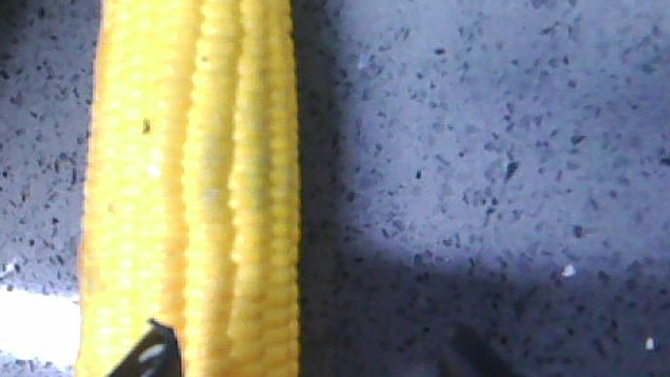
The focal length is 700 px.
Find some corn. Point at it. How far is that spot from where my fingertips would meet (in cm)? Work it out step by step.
Where the fingertips would meet: pixel (315, 374), depth ≈ 11.7 cm
Corn: pixel (189, 249), depth ≈ 13.4 cm
Forward = object depth − fingertip depth = 13.4 − 11.7 = 1.7 cm
Right of the fingertips ≈ -2.4 cm
Down from the fingertips ≈ -2.0 cm
Total distance = √(forward² + right² + down²) = √(1.7² + (-2.4)² + (-2.0)²) = 3.6 cm
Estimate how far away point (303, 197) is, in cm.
17.6
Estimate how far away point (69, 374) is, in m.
0.181
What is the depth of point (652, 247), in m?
0.162
